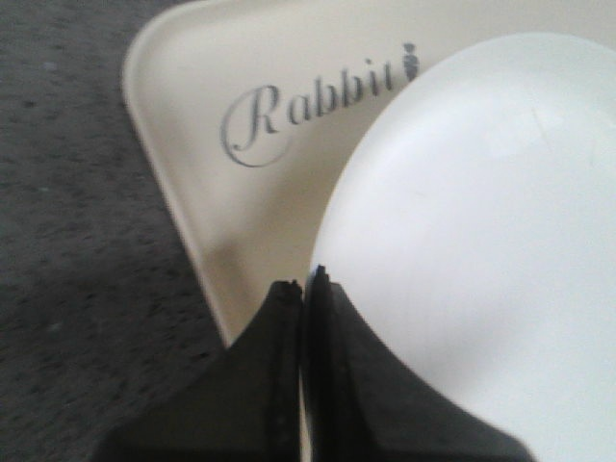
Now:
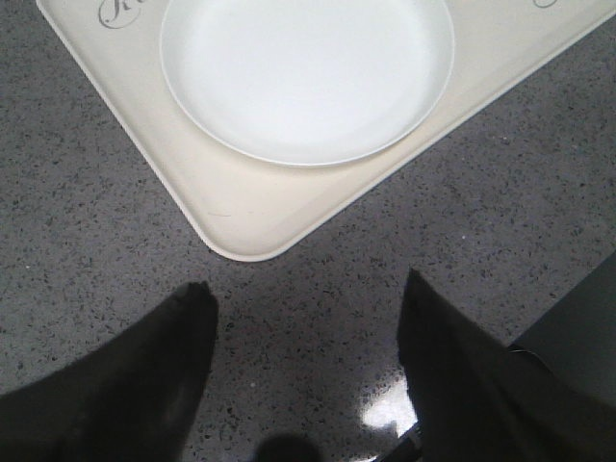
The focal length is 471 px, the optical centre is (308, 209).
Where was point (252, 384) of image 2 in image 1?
out of view
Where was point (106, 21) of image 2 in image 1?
[234, 148]
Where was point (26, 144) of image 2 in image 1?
[63, 383]
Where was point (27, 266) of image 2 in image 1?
out of view
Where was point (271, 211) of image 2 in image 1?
out of view
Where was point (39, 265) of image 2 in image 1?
out of view
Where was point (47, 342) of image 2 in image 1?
out of view
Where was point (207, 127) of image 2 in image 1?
hidden
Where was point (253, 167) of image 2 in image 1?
out of view
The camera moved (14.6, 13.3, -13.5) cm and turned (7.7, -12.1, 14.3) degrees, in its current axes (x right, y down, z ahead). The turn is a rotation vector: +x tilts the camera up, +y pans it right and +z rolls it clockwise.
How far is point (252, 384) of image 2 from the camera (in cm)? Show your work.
In image 1: out of view, so can't triangulate
Depth ~ 24.3 cm
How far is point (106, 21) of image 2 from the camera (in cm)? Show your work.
In image 1: (234, 148)
Lens distortion: small
With the camera's turn undone = (234, 148) rotated by (-7.7, 12.1, -14.3) degrees = (329, 219)
Parallax in x = 329 - 106 = 223 px
Pixels from centre = 329 - 308 = 21 px
Depth = (focal length * move right - pixels from centre * move ahead) / parallax = (471 * 14.6 - 21 * (-13.5)) / 223 = (6876.6 - (-283.5)) / 223 = 7160.1 / 223 = 32.1 cm
